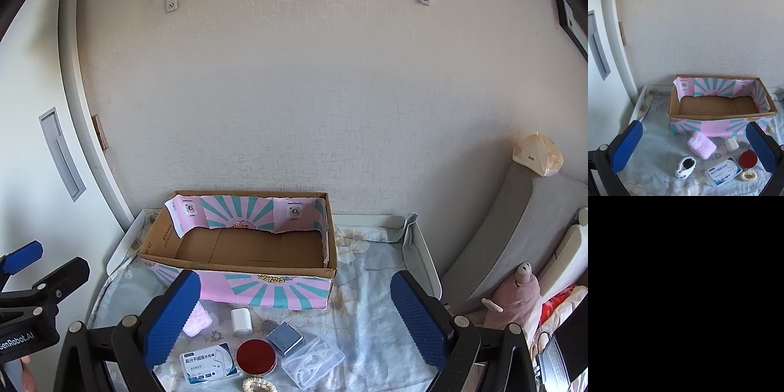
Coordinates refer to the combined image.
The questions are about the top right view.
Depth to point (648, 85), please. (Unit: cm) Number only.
47.6
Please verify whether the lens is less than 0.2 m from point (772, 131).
No.
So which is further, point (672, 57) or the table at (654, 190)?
point (672, 57)
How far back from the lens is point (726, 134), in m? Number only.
0.373
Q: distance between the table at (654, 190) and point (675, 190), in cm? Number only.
5.6
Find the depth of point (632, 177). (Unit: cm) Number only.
27.6
